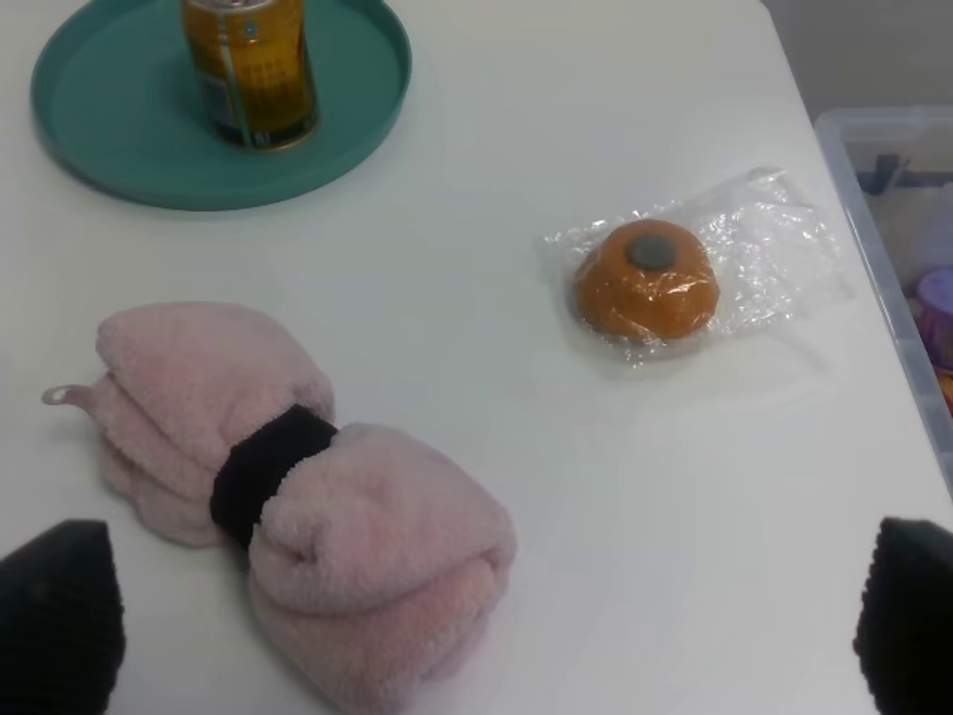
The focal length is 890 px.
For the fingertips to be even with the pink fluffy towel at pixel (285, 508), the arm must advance 16.7 cm.
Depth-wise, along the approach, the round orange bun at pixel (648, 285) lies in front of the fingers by 30.6 cm.
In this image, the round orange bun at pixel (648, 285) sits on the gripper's right.
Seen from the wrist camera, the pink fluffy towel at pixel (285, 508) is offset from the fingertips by 6.8 cm to the left.
